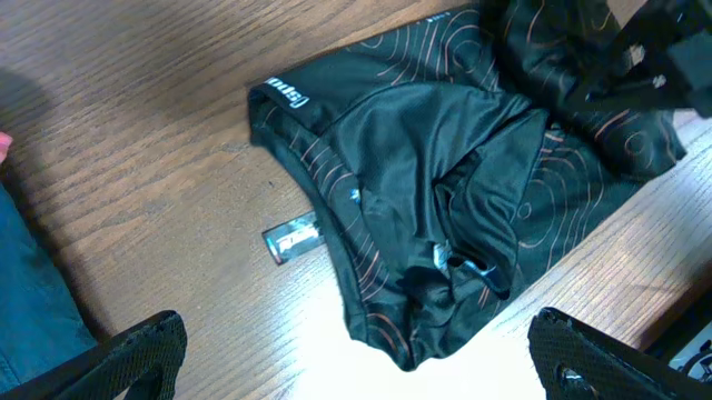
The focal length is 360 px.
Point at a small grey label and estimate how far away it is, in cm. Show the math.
Position in the image: (292, 240)
Edges: (269, 249), (317, 227)
Span in pixels = sqrt((317 - 269)**2 + (249 - 227)**2) = 53 px
Real span ~ 4.5 cm
Depth = focal length * real span / span in pixels = 360 * 4.5 / 53 = 30.6 cm
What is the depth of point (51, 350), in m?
0.226
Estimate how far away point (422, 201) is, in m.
0.318
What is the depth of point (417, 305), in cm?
31.9
